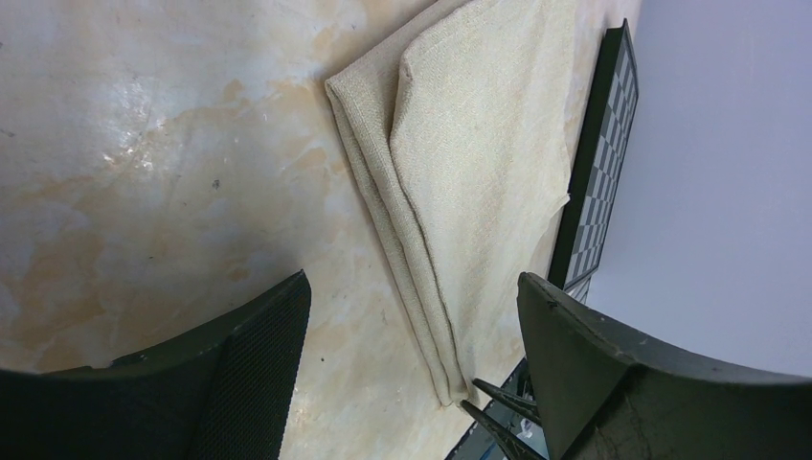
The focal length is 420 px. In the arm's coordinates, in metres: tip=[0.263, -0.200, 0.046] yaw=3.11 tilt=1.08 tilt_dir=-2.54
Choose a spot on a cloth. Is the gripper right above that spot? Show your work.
Cloth: pixel (446, 101)
Spot straight below the gripper: (339, 262)
Error right in the picture ≈ 0.070 m
Error up in the picture ≈ 0.061 m
Picture right, in the arm's axes = (cos(yaw), sin(yaw)) = (cos(3.11), sin(3.11)) = (-1.000, 0.032)
Picture up, in the arm's axes = (-sin(yaw), cos(yaw)) = (-0.032, -1.000)
Move = error right × picture right + error up × picture up = 0.070 × (-1.000, 0.032) + 0.061 × (-0.032, -1.000) = (-0.072, -0.059) m
Target = tip + move = (0.263, -0.200) + (-0.072, -0.059) = (0.191, -0.259) m
Length of the move = √((-0.072)² + (-0.059)²) = 0.093 m
Lined up (within 0.02 m)? 0.093 ≥ 0.02, so no
